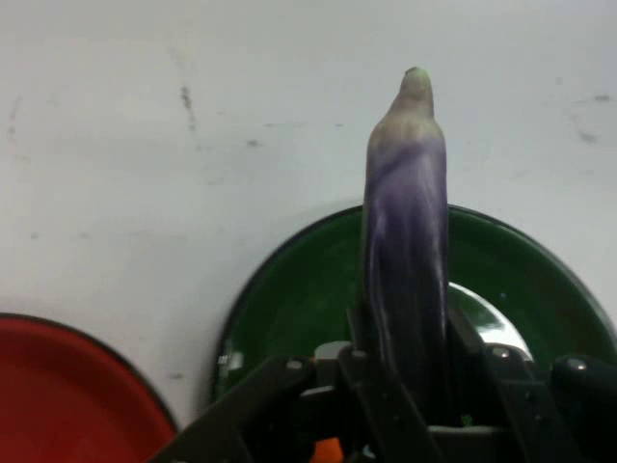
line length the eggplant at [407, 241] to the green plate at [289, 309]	7 in.
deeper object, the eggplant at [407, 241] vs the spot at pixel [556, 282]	The spot at pixel [556, 282].
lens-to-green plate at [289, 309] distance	13 in.
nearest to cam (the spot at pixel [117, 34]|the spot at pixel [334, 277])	The spot at pixel [334, 277].
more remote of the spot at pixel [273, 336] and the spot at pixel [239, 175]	The spot at pixel [239, 175].
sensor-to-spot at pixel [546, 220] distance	15 in.
